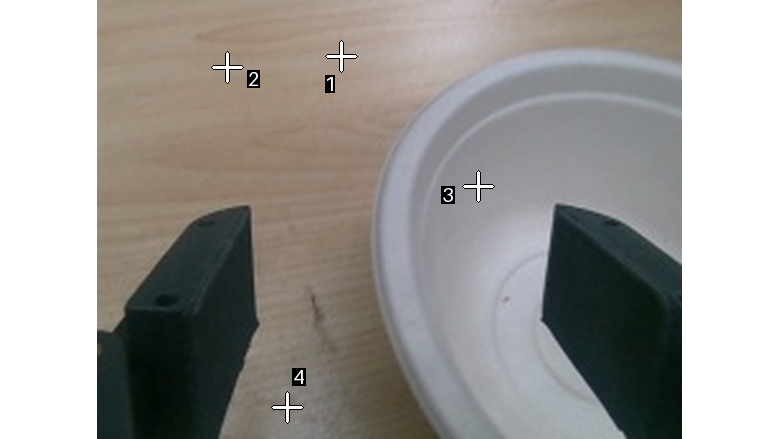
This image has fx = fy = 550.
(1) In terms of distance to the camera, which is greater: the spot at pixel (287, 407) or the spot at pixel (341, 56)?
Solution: spot at pixel (341, 56)
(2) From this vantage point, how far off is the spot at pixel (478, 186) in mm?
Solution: 156
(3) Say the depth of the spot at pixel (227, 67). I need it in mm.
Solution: 198
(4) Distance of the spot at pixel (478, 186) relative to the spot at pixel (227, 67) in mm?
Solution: 105
